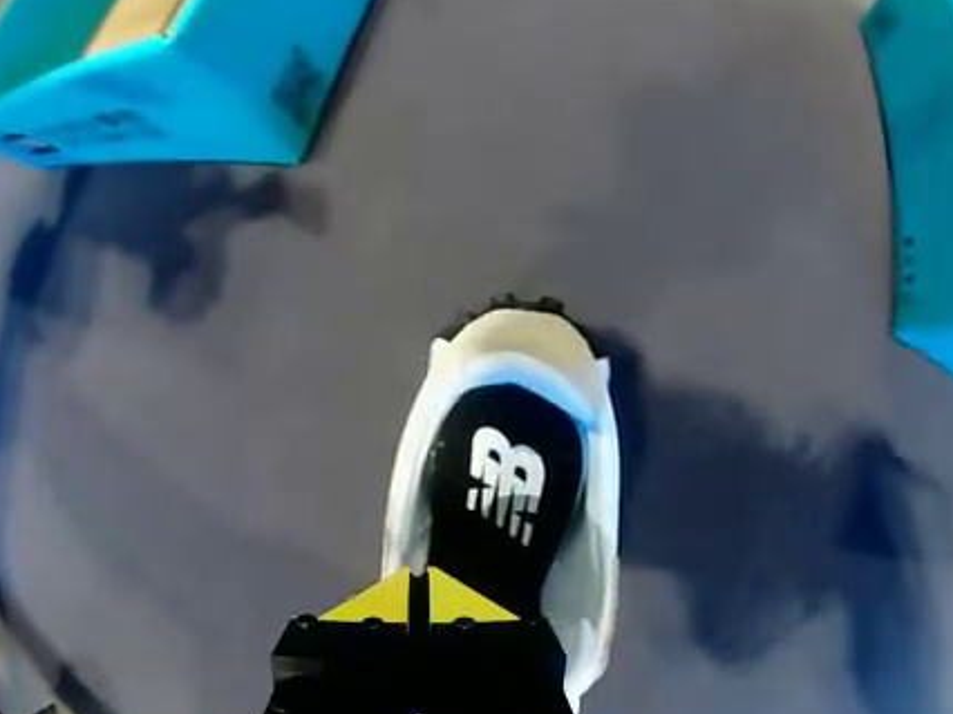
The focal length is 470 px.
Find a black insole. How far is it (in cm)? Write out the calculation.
Position in the image: (508, 453)
Opposite edges: (429, 469), (568, 519)
Span in the image = sqrt((568 - 429)**2 + (519 - 469)**2) = 148 px
Real span ~ 5.9 cm
Distance = focal length * real span / span in the image = 470 * 5.9 / 148 = 18.7 cm
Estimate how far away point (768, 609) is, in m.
0.221
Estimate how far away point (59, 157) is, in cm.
29.3
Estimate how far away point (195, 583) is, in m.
0.301
